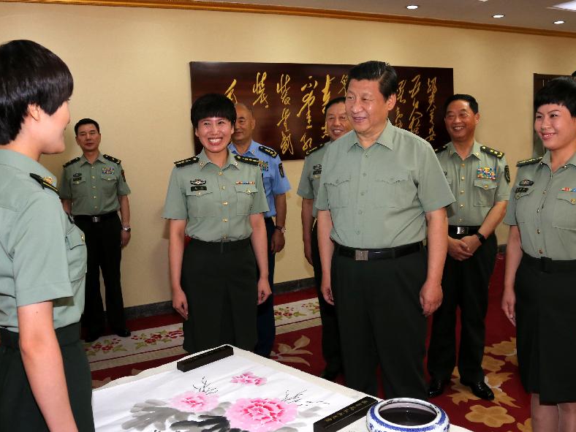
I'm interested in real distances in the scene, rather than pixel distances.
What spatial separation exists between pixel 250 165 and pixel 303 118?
2.73 m

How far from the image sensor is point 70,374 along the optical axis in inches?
46.4

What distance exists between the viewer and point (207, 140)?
8.75 ft

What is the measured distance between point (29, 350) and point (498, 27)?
6.89 m

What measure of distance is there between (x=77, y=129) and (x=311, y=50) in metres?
2.39

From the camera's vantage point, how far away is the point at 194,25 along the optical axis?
4954mm

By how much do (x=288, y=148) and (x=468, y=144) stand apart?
251 cm

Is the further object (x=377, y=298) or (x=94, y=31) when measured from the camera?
(x=94, y=31)

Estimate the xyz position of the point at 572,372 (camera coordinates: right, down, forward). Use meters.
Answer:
(1.05, 0.58, 2.01)

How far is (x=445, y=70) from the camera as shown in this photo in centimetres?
628

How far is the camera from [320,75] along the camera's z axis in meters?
5.52

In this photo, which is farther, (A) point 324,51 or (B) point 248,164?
(A) point 324,51

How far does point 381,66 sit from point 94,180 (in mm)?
2894

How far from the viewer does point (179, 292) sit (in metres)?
2.66

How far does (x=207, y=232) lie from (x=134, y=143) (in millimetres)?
2476

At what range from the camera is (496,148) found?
6816 mm

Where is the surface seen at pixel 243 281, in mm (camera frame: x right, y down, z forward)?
(-219, 323, 2749)

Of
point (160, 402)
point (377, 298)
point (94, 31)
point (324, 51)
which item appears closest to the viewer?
point (160, 402)

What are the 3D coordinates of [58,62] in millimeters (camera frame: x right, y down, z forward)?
(-468, -313, 1138)

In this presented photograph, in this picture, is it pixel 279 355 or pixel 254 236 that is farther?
pixel 279 355

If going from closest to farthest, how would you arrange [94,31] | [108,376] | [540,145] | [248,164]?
[248,164]
[108,376]
[94,31]
[540,145]

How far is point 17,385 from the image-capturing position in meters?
1.14

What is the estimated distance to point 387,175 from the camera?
2.24 m
